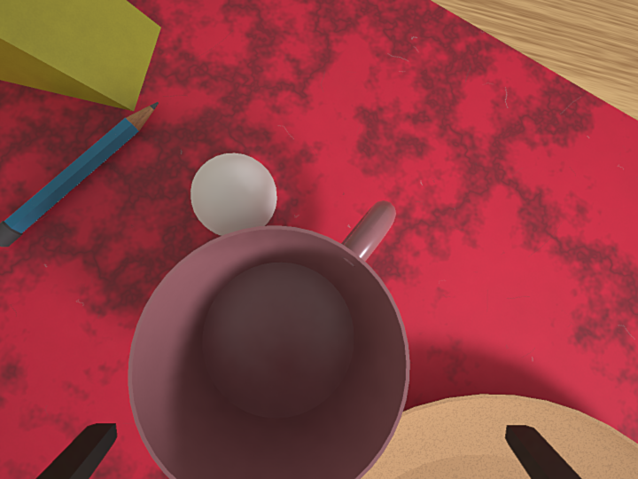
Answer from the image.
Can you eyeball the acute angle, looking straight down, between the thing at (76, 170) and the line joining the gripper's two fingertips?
47 degrees.

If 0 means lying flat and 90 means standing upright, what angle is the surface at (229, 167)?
24 degrees.

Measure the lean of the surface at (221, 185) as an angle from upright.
82 degrees.

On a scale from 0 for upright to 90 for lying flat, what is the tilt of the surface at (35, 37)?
41 degrees.

